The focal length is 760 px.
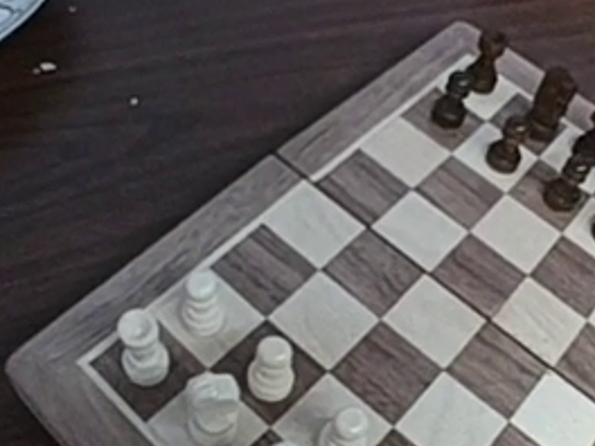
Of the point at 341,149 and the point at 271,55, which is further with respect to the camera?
the point at 271,55

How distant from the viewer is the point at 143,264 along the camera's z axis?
288 millimetres

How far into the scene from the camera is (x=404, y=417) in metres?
0.261

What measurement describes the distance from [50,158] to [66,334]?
10.8 centimetres

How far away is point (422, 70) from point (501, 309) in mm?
134

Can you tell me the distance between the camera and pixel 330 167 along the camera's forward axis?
32.3 centimetres

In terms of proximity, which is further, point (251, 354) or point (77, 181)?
point (77, 181)

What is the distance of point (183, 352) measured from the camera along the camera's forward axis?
26.9 cm

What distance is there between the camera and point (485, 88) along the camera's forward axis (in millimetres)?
358

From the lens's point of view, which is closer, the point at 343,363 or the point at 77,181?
the point at 343,363

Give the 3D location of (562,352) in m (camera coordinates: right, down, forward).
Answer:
(0.101, 0.051, 0.279)

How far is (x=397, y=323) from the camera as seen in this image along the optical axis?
11.13 inches

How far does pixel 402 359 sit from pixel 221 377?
0.254 ft

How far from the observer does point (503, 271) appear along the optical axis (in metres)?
0.300

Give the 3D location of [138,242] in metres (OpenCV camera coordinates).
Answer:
(-0.068, 0.009, 0.323)

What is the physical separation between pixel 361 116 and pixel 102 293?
0.467 ft

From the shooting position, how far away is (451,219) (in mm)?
313

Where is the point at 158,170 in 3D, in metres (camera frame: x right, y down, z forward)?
(-0.064, -0.024, 0.347)

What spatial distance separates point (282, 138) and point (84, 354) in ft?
0.494

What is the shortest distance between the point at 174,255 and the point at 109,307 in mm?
33

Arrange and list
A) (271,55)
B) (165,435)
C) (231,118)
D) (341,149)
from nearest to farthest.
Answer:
(165,435) → (341,149) → (231,118) → (271,55)

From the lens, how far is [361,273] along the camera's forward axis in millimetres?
294

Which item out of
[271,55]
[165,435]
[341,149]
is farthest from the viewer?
[271,55]
